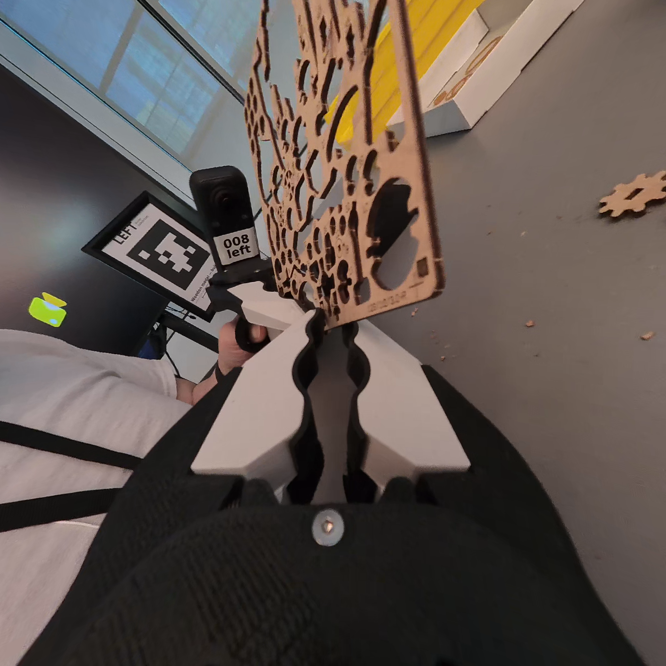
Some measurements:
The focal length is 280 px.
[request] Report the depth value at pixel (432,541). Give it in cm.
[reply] Roughly 4.8 cm
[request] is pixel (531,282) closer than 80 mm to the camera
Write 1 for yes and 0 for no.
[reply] 0
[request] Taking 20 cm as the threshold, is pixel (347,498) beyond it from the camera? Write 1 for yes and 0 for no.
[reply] 0
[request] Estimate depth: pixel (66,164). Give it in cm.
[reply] Roughly 111.0 cm
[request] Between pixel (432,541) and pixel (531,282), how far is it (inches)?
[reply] Roughly 5.3 in
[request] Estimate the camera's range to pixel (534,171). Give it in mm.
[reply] Roughly 175 mm
